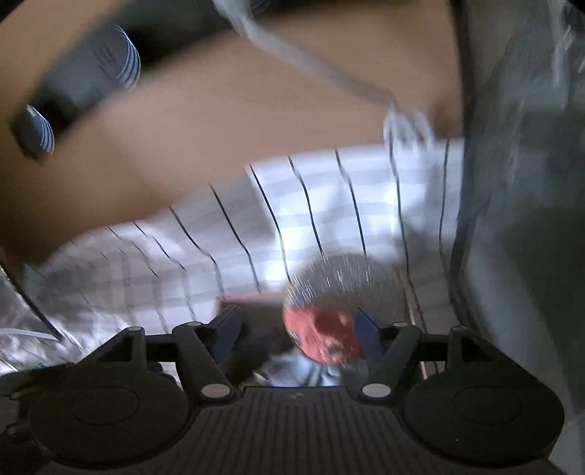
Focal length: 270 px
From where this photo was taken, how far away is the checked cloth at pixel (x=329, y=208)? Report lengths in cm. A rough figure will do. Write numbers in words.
Twenty-eight centimetres.
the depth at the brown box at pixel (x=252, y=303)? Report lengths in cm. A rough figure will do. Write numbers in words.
Twenty-eight centimetres.
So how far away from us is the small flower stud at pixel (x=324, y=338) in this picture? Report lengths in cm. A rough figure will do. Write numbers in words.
Eighteen centimetres.
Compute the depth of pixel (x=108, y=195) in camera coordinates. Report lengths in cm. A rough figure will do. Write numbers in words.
Twenty-eight centimetres.
